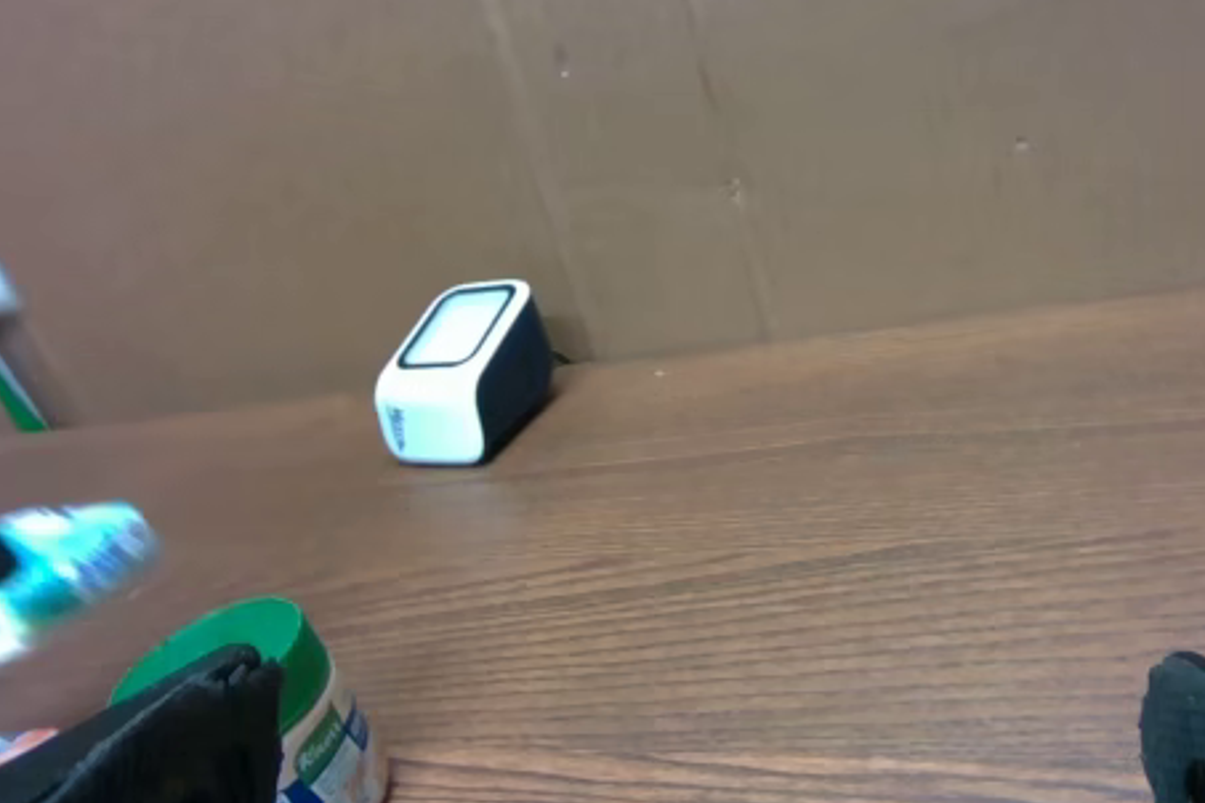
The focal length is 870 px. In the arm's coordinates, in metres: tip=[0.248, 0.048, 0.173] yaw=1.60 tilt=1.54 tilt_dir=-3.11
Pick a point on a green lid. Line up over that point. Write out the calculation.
Green lid: at (264, 620)
Going straight down, the gripper lands: below the picture
Gap right in the picture ≈ -0.202 m
Gap up in the picture ≈ 0.173 m
Picture right, in the arm's axes = (cos(yaw), sin(yaw)) = (cos(1.60), sin(1.60)) = (-0.029, 1.000)
Picture up, in the arm's axes = (-sin(yaw), cos(yaw)) = (-1.000, -0.029)
Move = gap right · picture right + gap up · picture up = -0.202 · (-0.029, 1.000) + 0.173 · (-1.000, -0.029) = (-0.167, -0.207) m
Target = tip + move = (0.248, 0.048) + (-0.167, -0.207) = (0.081, -0.159) m
Distance to move = √((-0.167)² + (-0.207)²) = 0.266 m
Already lined up (within 0.02 m)? 0.266 ≥ 0.02, so no
